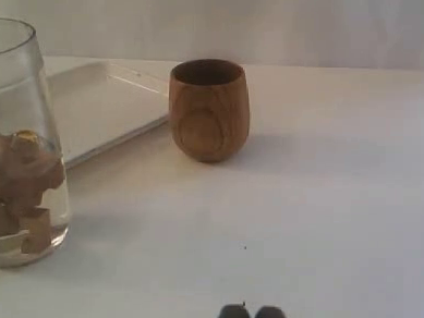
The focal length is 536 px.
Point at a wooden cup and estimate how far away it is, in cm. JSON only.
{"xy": [211, 110], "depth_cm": 46.5}
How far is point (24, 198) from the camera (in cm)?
34.9
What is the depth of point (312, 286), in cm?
36.2
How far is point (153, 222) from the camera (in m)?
0.424
